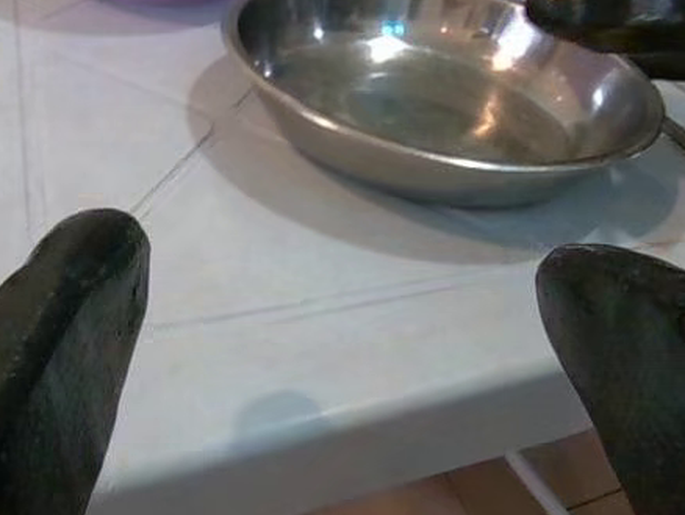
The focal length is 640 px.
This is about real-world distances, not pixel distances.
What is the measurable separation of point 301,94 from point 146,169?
76mm

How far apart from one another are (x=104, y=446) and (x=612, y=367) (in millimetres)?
68

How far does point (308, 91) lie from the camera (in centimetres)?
24.7

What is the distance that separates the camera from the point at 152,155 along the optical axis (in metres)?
0.203

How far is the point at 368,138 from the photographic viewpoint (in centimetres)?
18.7

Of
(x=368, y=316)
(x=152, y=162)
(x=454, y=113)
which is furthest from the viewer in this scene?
(x=454, y=113)

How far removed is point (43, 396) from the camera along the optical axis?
0.062m

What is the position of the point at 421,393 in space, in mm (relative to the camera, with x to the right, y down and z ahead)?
(18, 31, 150)

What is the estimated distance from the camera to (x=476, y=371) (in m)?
0.157

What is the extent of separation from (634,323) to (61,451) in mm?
70

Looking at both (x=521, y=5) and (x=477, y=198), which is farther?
(x=521, y=5)

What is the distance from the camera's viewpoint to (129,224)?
0.300 feet

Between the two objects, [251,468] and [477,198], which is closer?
[251,468]

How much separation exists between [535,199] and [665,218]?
2.00 inches

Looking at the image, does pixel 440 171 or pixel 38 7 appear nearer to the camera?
pixel 440 171

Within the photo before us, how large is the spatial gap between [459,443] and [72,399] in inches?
4.67

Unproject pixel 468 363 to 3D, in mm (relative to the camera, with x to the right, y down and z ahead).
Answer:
(31, 26, 159)

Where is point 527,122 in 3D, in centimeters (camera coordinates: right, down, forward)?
(7.4, -5.4, 25.6)

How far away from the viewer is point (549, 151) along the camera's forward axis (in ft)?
0.810

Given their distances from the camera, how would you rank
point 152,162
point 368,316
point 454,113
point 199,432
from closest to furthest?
point 199,432, point 368,316, point 152,162, point 454,113

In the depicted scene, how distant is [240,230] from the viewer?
18.2cm

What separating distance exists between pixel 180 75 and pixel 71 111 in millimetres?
47

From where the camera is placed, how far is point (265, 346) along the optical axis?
0.152 meters
